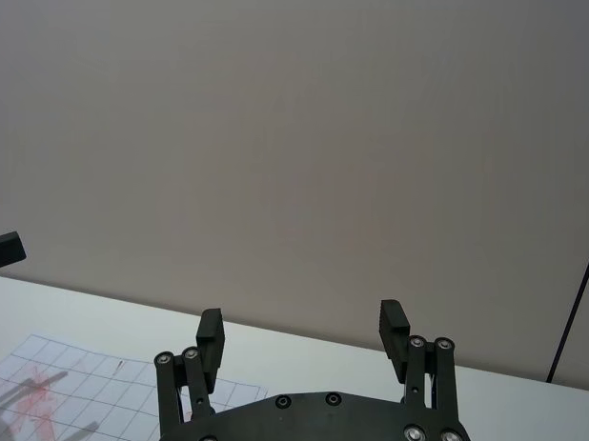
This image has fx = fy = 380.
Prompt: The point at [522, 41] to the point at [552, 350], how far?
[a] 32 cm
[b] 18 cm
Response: a

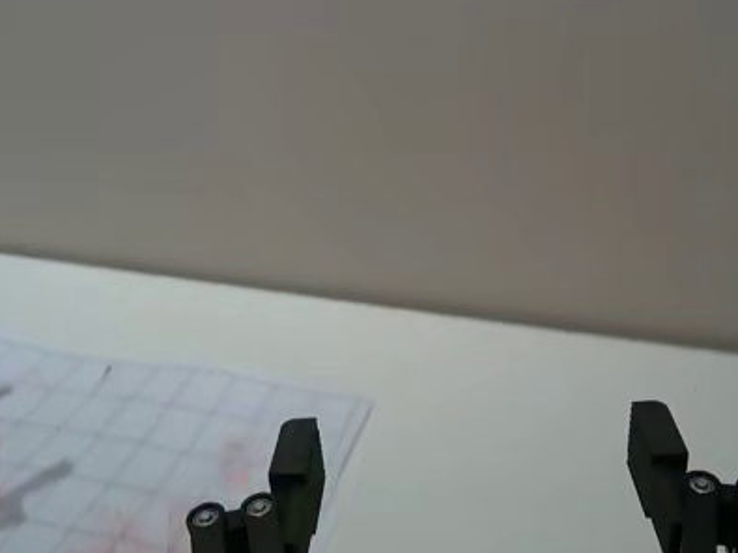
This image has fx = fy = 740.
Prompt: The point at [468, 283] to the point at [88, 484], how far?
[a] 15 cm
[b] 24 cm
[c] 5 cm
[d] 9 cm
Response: b

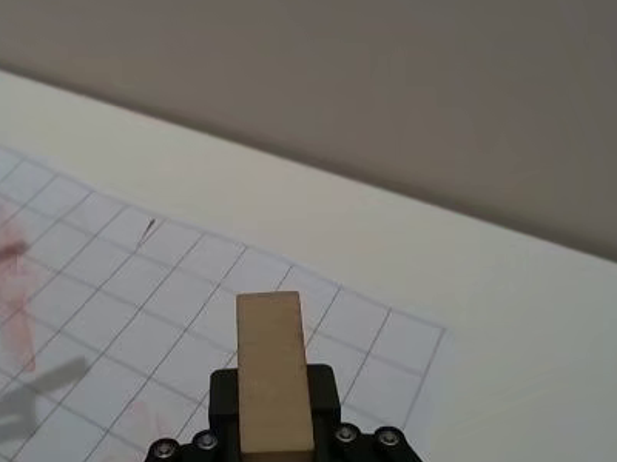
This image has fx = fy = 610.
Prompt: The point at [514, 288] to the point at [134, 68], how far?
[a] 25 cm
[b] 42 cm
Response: a

